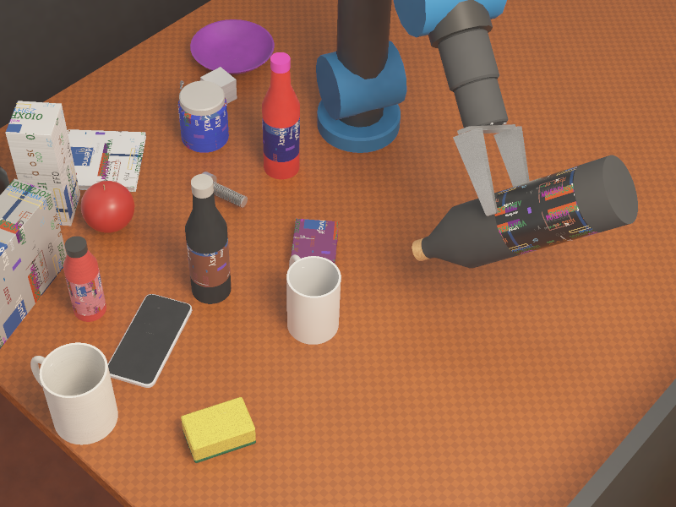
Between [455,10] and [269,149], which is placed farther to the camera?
[269,149]

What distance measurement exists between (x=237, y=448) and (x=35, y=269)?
16.10 inches

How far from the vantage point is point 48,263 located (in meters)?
1.678

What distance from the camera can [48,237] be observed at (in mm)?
1652

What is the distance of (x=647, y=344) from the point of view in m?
1.663

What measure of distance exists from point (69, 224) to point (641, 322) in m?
0.898

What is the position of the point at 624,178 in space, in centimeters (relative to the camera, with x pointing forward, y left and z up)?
(139.5, -35.6, 9.3)

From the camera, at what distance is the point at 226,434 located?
1.498 metres

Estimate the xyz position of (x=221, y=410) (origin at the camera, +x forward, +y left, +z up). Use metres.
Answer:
(1.523, 0.157, -0.212)

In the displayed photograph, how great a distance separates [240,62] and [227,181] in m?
0.300

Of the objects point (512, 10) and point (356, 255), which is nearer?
point (356, 255)

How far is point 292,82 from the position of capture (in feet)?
6.643

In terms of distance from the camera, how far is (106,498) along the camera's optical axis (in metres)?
2.519

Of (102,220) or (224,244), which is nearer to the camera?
(224,244)

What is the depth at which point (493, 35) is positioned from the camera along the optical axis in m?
2.130

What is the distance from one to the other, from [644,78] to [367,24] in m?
0.608

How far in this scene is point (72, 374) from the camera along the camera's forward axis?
1.540m

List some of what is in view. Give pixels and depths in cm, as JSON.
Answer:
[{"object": "bottle", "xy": [84, 280], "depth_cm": 159.1}, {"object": "box", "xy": [45, 154], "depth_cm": 166.4}]
